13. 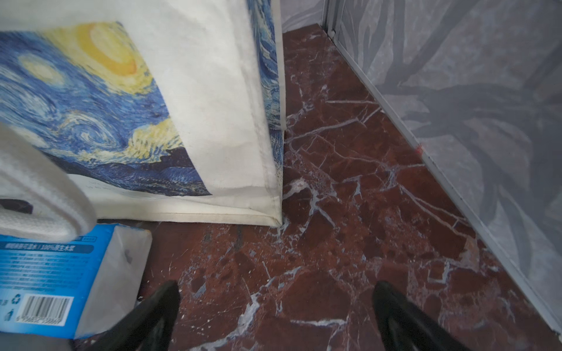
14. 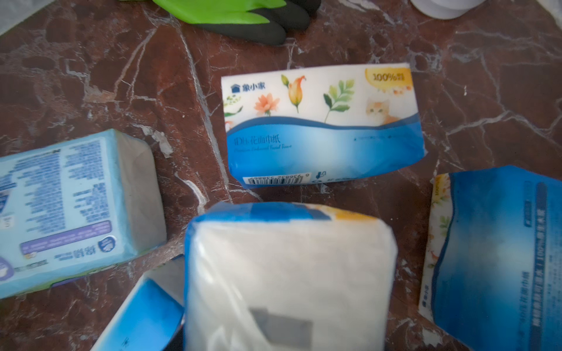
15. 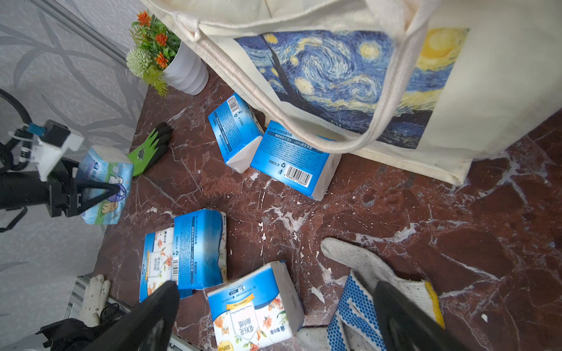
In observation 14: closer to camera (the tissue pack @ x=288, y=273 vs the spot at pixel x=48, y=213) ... The tissue pack @ x=288, y=273
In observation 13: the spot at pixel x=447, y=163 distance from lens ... 0.308 m
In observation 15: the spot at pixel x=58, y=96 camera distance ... 0.602 m
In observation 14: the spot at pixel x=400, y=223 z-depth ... 0.211 m
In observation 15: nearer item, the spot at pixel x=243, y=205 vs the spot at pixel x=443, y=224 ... The spot at pixel x=443, y=224
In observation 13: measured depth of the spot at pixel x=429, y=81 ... 0.299 m
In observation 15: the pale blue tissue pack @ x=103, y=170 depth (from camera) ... 0.399 m
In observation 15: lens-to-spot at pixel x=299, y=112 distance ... 0.357 m
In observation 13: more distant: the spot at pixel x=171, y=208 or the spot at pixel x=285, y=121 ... The spot at pixel x=285, y=121
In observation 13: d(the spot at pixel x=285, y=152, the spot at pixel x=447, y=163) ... 0.255 m
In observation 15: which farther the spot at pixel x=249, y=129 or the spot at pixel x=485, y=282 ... The spot at pixel x=249, y=129
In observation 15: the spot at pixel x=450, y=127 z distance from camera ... 0.199 m
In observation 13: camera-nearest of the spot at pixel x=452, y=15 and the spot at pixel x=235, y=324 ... The spot at pixel x=235, y=324
